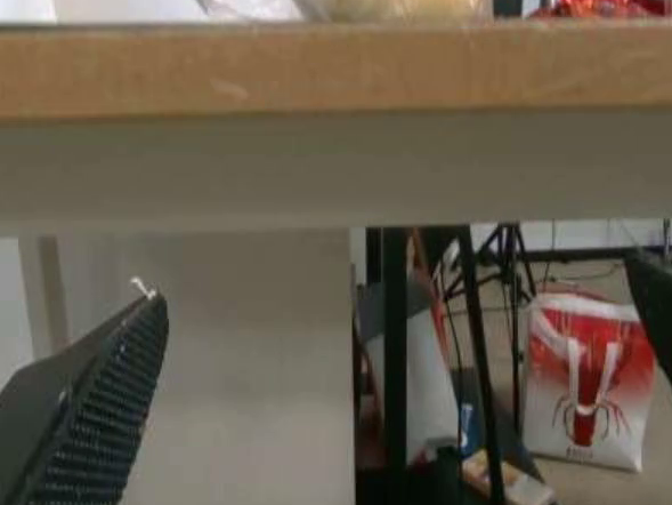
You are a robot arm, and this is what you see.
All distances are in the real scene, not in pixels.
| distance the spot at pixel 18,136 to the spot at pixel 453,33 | 14.4 cm. |
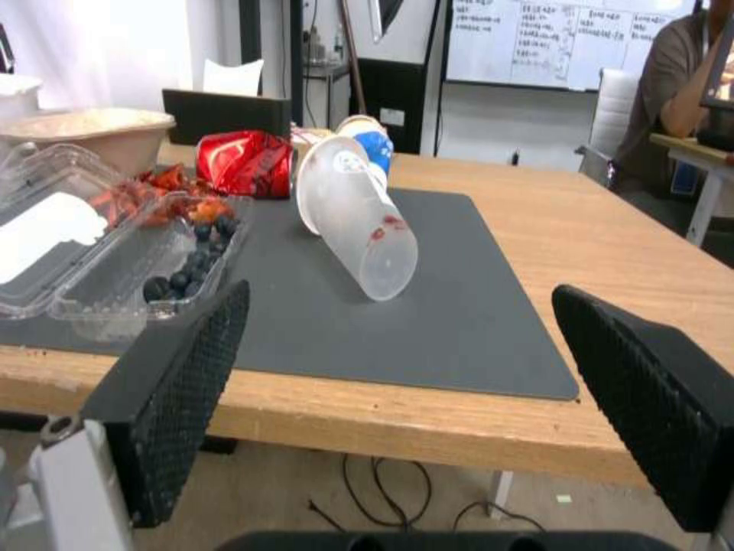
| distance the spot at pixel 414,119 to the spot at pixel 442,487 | 207.8 cm. |
